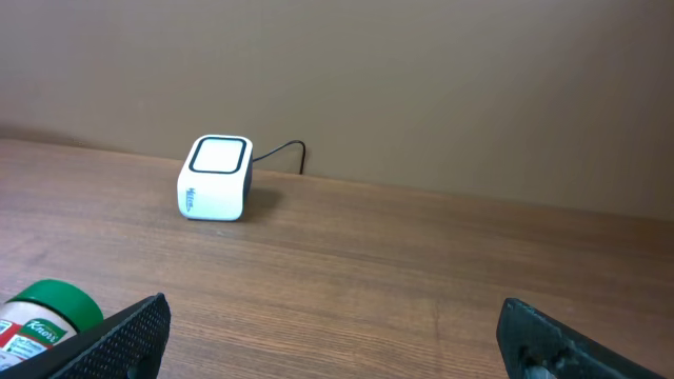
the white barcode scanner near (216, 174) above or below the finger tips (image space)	above
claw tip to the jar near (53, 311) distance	259 mm
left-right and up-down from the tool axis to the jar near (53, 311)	left 204 mm, down 112 mm
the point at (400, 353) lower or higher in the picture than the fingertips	lower
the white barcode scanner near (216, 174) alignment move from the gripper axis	left 165 mm, down 106 mm
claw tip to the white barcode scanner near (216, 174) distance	414 mm
